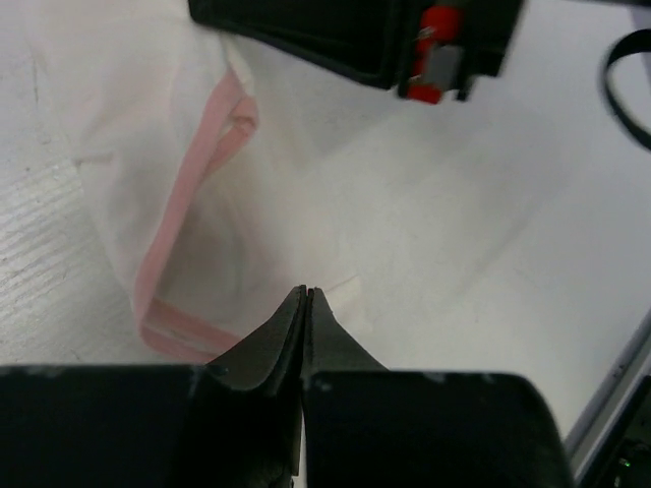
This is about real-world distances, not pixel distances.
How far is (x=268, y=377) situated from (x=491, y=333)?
245 mm

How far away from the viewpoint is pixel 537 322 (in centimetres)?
29.9

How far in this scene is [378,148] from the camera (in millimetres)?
226

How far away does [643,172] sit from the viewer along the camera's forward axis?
37.3 centimetres

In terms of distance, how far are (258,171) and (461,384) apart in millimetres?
172

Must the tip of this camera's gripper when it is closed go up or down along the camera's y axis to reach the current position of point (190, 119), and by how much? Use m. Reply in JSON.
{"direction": "up", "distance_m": 0.070}

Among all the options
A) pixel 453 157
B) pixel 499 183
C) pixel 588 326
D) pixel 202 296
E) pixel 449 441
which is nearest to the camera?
pixel 449 441

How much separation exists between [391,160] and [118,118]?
0.462ft

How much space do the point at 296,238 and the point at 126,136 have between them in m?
0.088

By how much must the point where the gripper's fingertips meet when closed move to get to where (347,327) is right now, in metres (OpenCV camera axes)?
(0.018, 0.026, 0.069)

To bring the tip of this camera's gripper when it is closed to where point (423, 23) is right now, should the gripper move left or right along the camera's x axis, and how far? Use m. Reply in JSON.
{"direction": "right", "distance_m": 0.026}

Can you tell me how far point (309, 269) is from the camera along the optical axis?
0.206 m

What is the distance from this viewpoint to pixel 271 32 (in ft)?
0.388

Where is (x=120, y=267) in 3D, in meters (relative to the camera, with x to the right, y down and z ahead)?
(-0.083, 0.008, 0.163)

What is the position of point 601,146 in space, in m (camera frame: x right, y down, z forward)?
(0.238, -0.087, 0.338)

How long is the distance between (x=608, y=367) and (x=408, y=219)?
262 mm

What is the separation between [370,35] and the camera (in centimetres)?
10.2

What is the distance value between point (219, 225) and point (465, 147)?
168 mm

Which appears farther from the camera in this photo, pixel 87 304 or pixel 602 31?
pixel 602 31

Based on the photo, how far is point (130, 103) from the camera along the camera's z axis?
0.517ft

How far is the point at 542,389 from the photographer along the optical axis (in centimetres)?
30.4

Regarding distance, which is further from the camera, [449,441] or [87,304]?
[87,304]

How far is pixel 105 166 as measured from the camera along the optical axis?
157mm

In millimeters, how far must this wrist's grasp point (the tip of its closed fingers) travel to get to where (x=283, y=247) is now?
55

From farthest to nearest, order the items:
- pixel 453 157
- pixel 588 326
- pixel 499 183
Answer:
1. pixel 588 326
2. pixel 499 183
3. pixel 453 157

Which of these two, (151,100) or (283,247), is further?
(283,247)

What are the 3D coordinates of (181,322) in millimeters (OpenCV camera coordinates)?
(-63, 33, 176)
